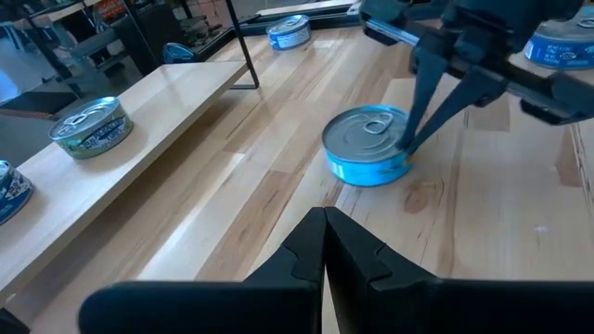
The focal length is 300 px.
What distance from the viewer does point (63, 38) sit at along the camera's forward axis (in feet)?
9.814

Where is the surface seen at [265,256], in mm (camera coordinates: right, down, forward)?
(-27, 71, 247)

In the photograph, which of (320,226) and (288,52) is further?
(288,52)

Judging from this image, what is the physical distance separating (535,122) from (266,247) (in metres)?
0.273

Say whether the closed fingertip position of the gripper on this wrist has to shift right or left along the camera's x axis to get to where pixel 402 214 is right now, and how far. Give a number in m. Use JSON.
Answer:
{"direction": "right", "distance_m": 0.074}

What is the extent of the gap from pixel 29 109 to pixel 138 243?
181.50 inches

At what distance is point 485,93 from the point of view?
222 mm

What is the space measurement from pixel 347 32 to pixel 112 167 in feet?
1.493

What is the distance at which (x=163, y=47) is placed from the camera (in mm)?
615

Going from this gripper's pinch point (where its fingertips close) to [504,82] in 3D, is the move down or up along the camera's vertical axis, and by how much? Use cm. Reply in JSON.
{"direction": "up", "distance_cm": 8.3}

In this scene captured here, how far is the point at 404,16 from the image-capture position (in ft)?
0.775

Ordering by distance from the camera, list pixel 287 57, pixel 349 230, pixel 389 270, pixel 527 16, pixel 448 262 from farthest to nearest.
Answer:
pixel 287 57 > pixel 448 262 > pixel 527 16 > pixel 349 230 > pixel 389 270

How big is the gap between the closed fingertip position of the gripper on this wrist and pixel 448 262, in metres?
0.142

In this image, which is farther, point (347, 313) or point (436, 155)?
point (436, 155)

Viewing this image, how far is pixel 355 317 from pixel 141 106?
455mm

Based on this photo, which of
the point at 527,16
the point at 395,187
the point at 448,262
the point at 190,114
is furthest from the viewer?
the point at 190,114

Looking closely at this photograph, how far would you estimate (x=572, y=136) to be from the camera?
0.257 meters

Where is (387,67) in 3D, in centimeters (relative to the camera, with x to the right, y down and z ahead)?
(12.6, -14.6, 42.7)

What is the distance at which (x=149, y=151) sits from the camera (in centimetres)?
33.0

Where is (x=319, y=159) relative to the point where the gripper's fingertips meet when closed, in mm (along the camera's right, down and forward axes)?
(12, -31, 210)

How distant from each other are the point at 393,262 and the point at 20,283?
0.312 meters

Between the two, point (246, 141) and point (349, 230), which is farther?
point (246, 141)

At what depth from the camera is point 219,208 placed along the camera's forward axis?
30.2 cm

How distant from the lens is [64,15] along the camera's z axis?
9.370ft

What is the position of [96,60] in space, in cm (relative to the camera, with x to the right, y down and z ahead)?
(-230.4, -124.1, 338.5)

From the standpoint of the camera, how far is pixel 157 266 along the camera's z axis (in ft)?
0.876

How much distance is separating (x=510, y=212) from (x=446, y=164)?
6.6 centimetres
